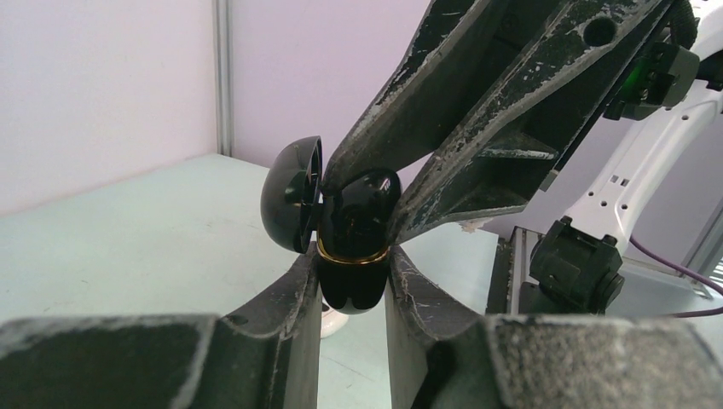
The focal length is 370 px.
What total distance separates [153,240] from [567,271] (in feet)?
1.83

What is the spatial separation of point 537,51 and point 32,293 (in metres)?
0.56

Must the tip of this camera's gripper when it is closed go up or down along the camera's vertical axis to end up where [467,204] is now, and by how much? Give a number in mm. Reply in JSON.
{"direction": "up", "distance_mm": 18}

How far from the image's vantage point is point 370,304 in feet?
0.38

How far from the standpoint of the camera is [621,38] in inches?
3.83

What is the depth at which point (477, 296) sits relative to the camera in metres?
0.53

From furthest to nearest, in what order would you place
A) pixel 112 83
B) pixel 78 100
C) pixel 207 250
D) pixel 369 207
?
1. pixel 112 83
2. pixel 78 100
3. pixel 207 250
4. pixel 369 207

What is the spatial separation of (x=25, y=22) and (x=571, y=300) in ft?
2.65

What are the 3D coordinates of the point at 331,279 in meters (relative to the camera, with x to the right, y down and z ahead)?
(-0.010, 0.023, 0.111)

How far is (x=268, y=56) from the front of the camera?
0.82 metres

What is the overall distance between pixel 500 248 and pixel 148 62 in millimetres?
760

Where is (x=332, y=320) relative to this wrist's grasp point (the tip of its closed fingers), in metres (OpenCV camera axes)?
(-0.035, 0.118, 0.282)

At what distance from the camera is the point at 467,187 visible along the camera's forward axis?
121mm

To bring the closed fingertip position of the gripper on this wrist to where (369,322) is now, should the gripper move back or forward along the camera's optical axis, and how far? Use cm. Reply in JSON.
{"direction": "forward", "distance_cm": 30.4}

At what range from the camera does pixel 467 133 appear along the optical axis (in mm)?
95

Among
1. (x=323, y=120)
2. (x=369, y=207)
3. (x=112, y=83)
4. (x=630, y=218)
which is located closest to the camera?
(x=369, y=207)

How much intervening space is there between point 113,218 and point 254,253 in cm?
24.6

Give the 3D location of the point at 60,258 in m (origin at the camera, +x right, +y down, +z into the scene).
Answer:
(-0.404, 0.071, 0.481)

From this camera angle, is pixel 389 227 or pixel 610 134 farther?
pixel 610 134

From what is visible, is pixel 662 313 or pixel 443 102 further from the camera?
pixel 662 313

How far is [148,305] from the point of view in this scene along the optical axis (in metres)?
0.43

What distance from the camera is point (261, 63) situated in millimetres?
838

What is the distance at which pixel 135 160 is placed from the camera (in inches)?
28.97

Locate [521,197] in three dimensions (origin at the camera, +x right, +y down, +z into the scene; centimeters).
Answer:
(6.0, -0.3, 14.0)

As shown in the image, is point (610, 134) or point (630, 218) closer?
point (630, 218)

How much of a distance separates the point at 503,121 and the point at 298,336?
7.4 cm

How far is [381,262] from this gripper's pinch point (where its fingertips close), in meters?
0.04
